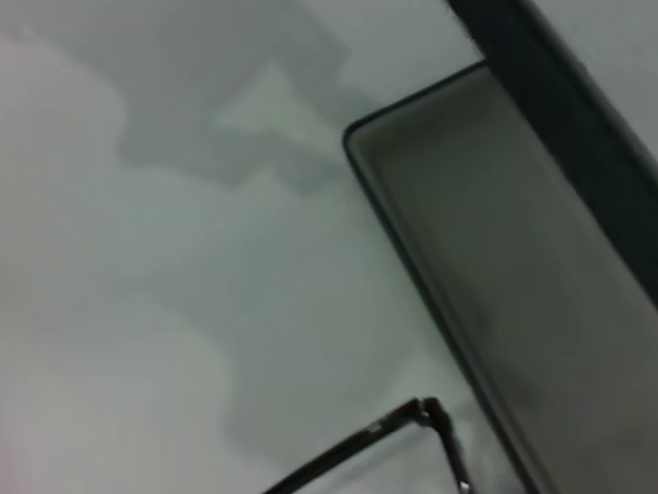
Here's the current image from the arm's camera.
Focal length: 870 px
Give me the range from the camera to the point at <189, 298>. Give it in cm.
30.8 cm or so.
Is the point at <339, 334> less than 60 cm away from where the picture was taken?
Yes
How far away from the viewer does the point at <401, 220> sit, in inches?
Looks like 11.8 in.
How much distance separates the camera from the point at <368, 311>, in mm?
294 mm or so.
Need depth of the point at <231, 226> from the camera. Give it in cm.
I'd say 31.5 cm.
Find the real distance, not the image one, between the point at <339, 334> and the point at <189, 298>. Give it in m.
Roughly 0.056 m.
